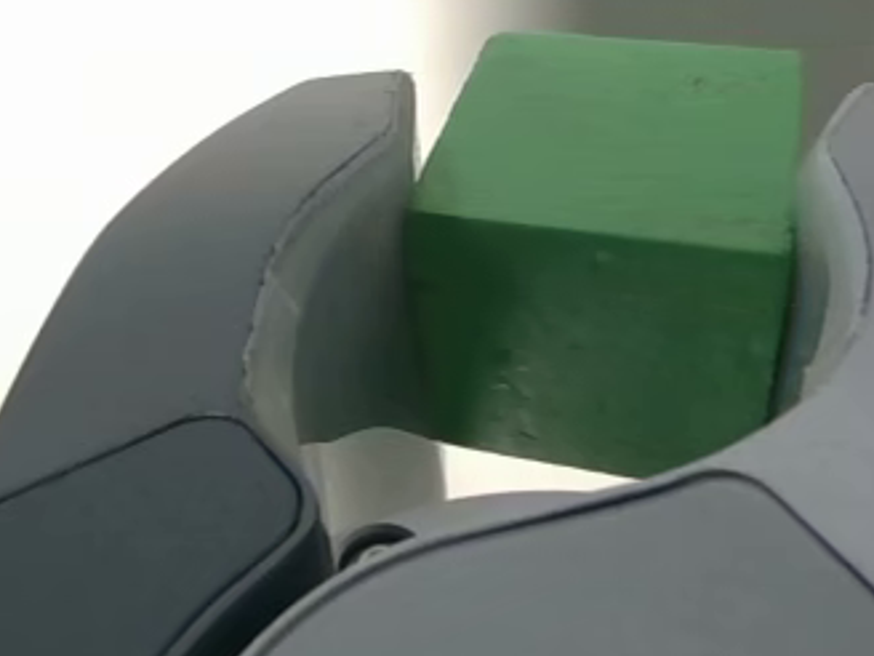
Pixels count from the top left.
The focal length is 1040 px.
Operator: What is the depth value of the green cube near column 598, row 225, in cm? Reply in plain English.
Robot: Relative to the camera, the green cube near column 598, row 225 sits at a depth of 10.1 cm.
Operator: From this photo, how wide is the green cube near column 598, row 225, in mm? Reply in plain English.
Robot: Edge to edge, the green cube near column 598, row 225 spans 37 mm.
